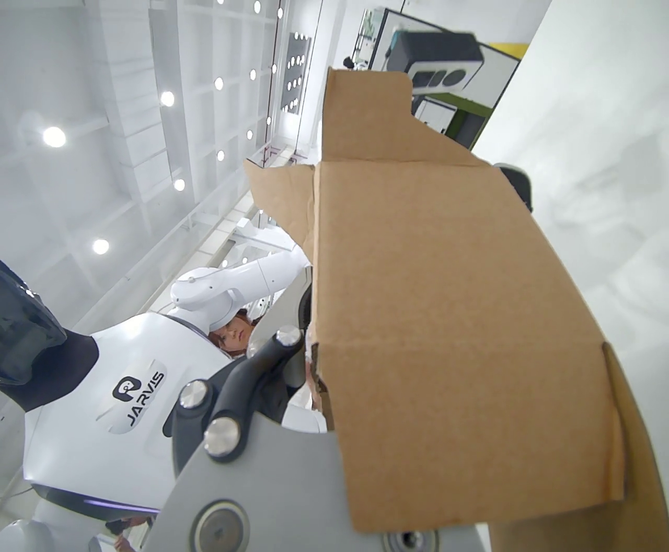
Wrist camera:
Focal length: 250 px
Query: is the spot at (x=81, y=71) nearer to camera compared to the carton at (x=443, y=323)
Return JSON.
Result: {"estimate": false}
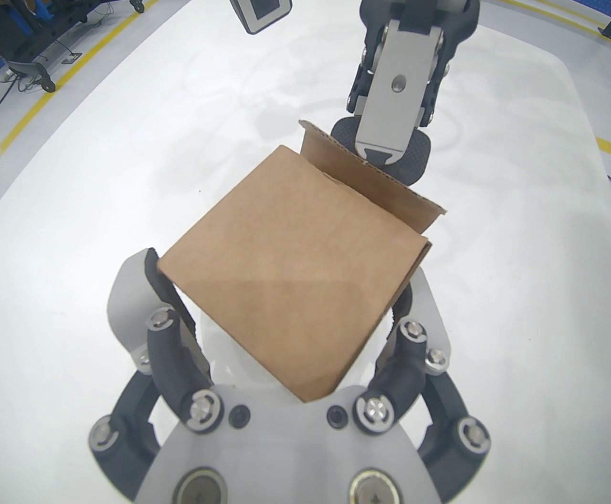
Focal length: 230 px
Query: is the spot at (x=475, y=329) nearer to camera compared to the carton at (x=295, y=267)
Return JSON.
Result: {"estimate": false}
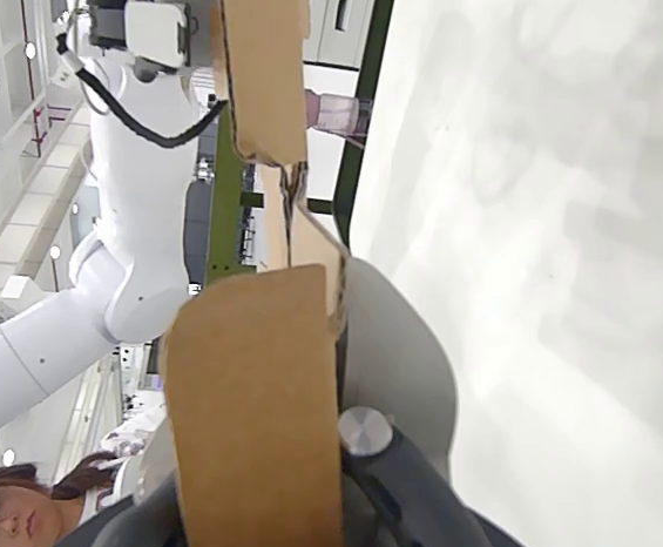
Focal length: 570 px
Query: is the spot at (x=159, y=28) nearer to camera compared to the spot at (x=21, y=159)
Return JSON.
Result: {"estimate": true}
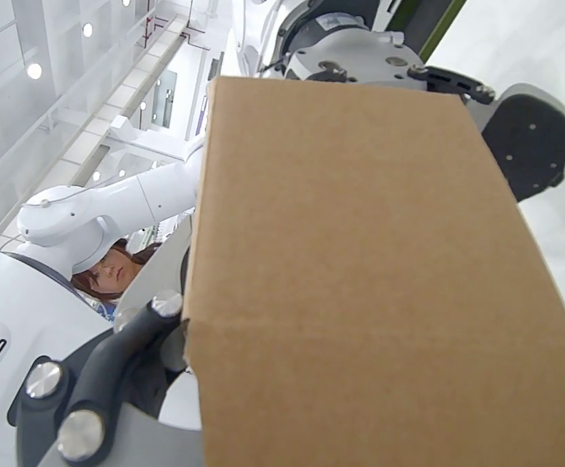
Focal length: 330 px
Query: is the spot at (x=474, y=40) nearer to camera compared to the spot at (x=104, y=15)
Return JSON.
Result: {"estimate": true}
